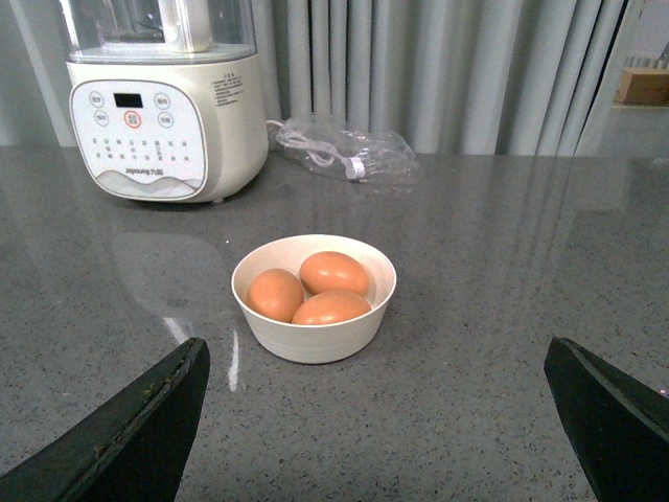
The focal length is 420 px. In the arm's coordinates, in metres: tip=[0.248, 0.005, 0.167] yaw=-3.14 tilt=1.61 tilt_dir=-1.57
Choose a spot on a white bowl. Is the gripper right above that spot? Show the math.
White bowl: pixel (313, 329)
Spot straight below the gripper: below the picture
Offset right in the picture ≈ -0.025 m
Offset up in the picture ≈ 0.127 m
Picture right, in the arm's axes = (cos(yaw), sin(yaw)) = (cos(-3.14), sin(-3.14)) = (-1.000, -0.002)
Picture up, in the arm's axes = (-sin(yaw), cos(yaw)) = (0.002, -1.000)
Move = offset right × picture right + offset up × picture up = -0.025 × (-1.000, -0.002) + 0.127 × (0.002, -1.000) = (0.025, -0.127) m
Goal = tip + move = (0.248, 0.005) + (0.025, -0.127) = (0.273, -0.122) m
Distance to move = √(0.025² + (-0.127)²) = 0.129 m
Lined up (within 0.02 m)? 0.129 ≥ 0.02, so no
